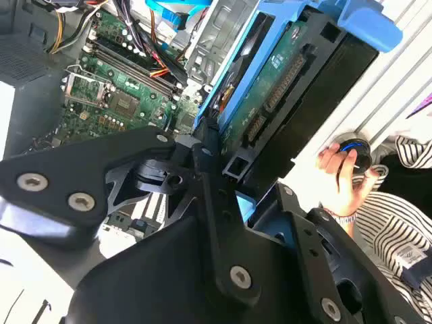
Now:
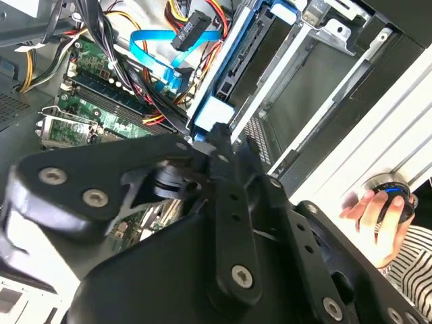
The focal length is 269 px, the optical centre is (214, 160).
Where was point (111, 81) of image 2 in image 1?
[124, 45]
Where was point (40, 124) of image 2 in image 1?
[65, 80]
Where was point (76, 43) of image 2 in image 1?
[97, 13]
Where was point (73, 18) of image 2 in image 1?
out of view
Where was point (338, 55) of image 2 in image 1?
hidden
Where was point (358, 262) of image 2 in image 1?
on the gripper
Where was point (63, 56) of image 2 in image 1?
[86, 24]
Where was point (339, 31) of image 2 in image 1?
out of view
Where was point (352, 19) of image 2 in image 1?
out of view
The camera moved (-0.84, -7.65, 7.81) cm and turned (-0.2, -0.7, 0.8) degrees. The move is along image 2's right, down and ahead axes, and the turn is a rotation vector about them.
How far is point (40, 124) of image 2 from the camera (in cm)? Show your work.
Same point in image 1: (65, 80)
Lens distortion: small
Corrected for the turn = (65, 80) rotated by (0.2, 0.7, -0.8) degrees = (68, 82)
Disparity in y = 82 - 124 = -42 px
Pixels from centre = 82 - 160 = -78 px
Depth = (focal length * move down - pixels from centre * move ahead) / disparity = (269 * (-7.65) - (-78) * 7.81) / (-42) = (-2057.85 - (-609.18)) / (-42) = -1448.67 / (-42) = 34.5 cm
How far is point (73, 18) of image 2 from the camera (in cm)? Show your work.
Same point in image 1: out of view, so can't triangulate
Estimated depth ~ 26.6 cm
